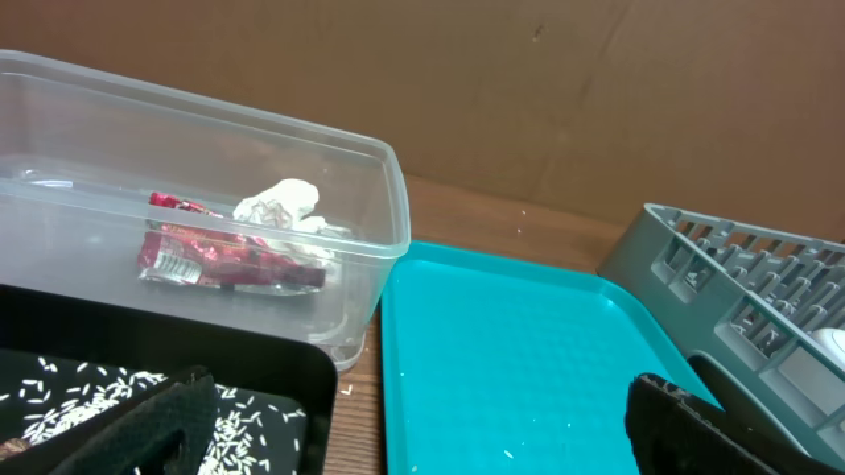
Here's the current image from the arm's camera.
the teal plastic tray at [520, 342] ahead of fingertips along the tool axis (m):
0.234
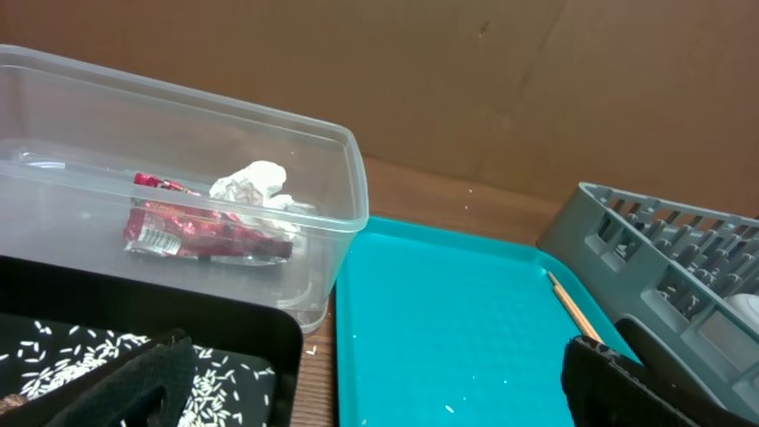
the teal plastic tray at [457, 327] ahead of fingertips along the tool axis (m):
0.203
